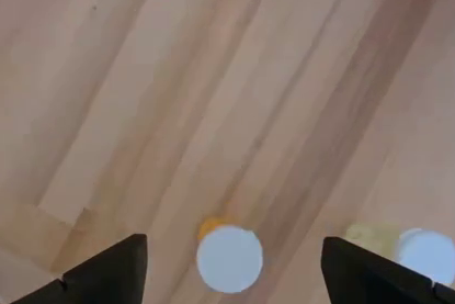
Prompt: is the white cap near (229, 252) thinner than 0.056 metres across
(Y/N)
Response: Y

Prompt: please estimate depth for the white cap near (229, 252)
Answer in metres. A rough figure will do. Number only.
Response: 0.14

